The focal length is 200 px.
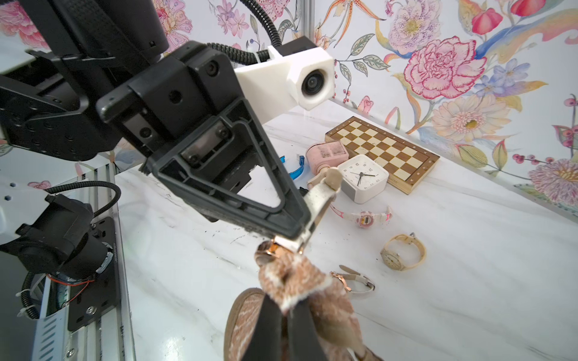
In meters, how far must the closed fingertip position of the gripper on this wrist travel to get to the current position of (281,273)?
0.020

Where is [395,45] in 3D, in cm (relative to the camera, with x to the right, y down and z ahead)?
(30.2, -31.8, 54.0)

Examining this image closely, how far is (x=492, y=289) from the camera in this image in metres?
0.305

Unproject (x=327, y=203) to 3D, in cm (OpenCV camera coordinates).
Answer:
(2.5, 1.5, 11.1)

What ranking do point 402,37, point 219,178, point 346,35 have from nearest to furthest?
point 219,178, point 402,37, point 346,35

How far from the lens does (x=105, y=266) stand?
1.218ft

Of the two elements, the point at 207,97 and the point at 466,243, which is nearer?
the point at 207,97

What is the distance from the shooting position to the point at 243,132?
0.114 m

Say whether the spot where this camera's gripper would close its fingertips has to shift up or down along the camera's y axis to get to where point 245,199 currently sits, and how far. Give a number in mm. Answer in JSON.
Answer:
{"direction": "up", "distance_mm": 39}

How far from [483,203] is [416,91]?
0.300m

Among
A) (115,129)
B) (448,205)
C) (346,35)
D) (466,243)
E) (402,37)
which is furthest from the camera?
(346,35)

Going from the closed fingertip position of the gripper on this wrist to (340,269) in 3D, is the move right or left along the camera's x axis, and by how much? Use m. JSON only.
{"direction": "right", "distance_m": 0.099}

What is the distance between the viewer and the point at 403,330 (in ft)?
0.925

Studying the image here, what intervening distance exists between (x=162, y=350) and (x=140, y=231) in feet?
0.740

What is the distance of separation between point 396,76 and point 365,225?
42.2 centimetres

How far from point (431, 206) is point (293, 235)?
441 mm

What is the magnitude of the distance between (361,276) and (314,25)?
0.765 metres

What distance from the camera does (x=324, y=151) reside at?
1.547 ft

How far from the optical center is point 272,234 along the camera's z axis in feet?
0.307

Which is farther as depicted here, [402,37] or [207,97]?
[402,37]

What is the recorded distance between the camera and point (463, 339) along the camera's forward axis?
0.270 meters

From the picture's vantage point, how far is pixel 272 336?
6.2 centimetres

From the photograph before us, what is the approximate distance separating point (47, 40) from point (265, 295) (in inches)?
6.47

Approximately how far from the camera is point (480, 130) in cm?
46.2

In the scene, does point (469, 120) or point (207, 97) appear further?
point (469, 120)

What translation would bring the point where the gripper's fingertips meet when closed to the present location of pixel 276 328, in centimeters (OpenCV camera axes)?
(-0.2, -0.4, -3.0)

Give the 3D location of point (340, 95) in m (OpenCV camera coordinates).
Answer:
(0.217, -0.274, 0.761)
